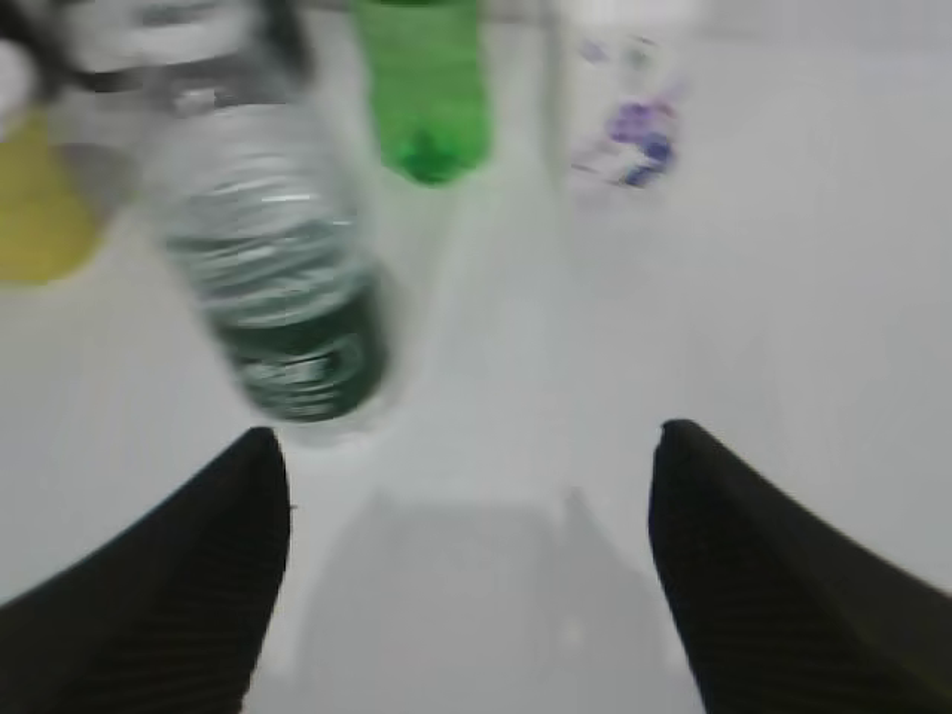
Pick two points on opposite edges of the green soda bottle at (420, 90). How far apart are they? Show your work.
Real size ≈ 4.9 cm
Endpoints: (372, 95), (483, 84)
Size in the image = √((483 - 372)² + (95 - 84)²) = 112 px
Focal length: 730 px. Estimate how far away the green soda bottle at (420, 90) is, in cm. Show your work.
Depth = focal length × real size / size in the image = 730 × 4.9 / 112 = 31.9 cm
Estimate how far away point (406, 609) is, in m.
0.218
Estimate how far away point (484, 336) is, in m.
0.275
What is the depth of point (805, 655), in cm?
7.0
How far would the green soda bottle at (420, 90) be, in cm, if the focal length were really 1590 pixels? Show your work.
Depth = focal length × real size / size in the image = 1590 × 4.9 / 112 = 69.6 cm
